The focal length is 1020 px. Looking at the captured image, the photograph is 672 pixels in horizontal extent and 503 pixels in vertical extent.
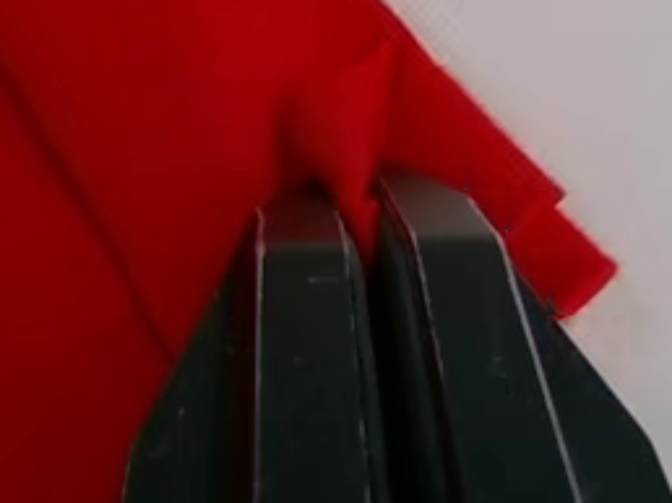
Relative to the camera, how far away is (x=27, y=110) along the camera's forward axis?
0.109m

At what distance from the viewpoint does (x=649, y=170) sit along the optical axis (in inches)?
4.16

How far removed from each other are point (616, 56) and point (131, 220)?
0.181ft

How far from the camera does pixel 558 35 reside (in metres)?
0.111

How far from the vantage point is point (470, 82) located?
0.105 metres

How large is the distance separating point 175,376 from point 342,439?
0.013m

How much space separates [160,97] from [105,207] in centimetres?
1.2

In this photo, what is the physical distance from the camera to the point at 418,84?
0.103 metres

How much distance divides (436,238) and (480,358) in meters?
0.011

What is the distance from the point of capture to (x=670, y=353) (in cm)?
9.9

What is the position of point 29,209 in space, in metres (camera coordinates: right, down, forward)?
(-0.032, -0.004, 0.105)

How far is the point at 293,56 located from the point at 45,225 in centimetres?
3.1

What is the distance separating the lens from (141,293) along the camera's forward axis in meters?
0.101

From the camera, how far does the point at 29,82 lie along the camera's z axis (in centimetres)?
10.7

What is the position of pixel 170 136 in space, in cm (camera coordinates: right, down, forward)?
(-1.7, -1.2, 10.2)

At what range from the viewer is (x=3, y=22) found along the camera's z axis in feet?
0.357

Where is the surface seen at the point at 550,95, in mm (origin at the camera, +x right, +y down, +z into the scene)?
(22, -16, 107)

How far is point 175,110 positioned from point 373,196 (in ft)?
0.092
